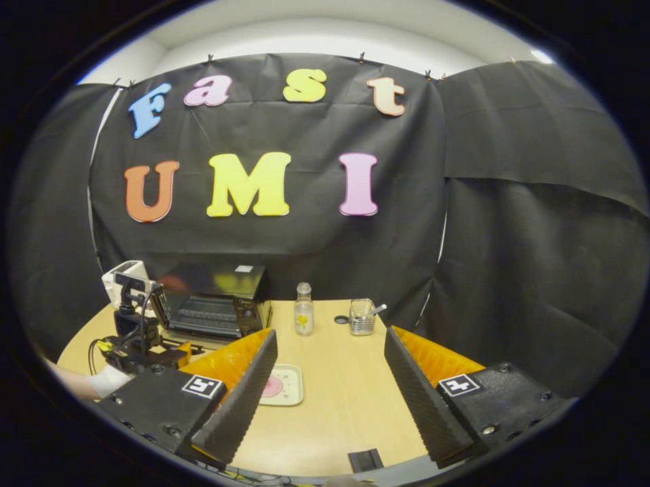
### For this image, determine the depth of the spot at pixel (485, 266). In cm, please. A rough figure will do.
Estimated at 69 centimetres.

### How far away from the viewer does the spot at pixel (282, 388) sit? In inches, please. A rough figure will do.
It's about 15 inches away.

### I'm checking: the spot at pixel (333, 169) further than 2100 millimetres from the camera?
no

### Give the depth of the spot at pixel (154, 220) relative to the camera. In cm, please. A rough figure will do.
71 centimetres from the camera.

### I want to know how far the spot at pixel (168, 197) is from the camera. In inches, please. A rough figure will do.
Roughly 28 inches.

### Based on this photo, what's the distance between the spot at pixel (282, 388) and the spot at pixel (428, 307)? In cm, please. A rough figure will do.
Just about 93 centimetres.

